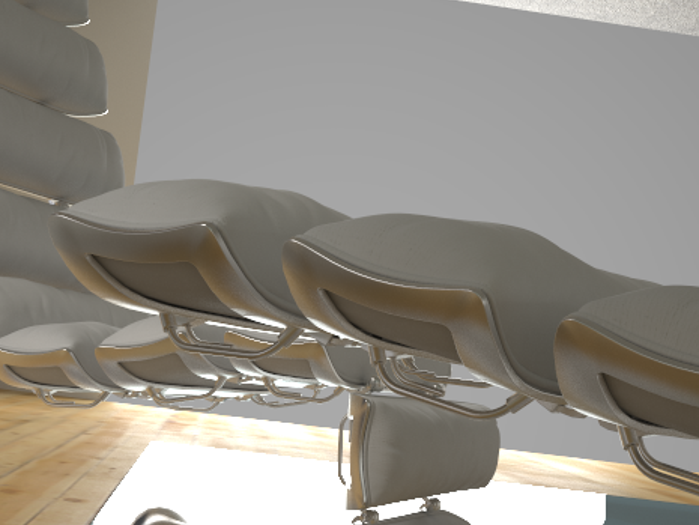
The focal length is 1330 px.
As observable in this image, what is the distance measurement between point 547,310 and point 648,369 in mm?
118

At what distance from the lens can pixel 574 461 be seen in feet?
23.1

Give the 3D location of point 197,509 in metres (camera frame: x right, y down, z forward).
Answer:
(-0.32, 0.52, 2.76)

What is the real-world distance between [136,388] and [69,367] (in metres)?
0.09

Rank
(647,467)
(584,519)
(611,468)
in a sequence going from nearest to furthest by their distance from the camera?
(647,467) → (584,519) → (611,468)

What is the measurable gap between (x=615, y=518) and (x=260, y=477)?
1029 mm

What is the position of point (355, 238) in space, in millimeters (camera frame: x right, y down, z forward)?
(3, -12, 694)

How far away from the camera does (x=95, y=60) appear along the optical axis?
85.5 inches

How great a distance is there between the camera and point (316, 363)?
1.49 meters

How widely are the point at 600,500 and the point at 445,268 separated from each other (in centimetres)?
394

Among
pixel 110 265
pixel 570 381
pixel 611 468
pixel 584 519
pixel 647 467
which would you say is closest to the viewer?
pixel 570 381

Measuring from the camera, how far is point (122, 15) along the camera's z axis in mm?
7319

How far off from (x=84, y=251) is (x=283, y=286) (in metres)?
0.12

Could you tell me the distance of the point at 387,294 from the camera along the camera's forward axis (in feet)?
2.20

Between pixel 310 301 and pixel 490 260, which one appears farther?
pixel 310 301

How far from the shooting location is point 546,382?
719 millimetres

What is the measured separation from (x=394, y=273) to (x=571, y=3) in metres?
6.89

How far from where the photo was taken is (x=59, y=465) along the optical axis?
333 centimetres

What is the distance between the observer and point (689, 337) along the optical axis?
0.60 m

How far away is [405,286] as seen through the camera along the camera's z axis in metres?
0.66

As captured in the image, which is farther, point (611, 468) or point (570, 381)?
point (611, 468)

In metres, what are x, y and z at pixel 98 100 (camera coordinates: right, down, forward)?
(-0.41, -0.27, 2.20)
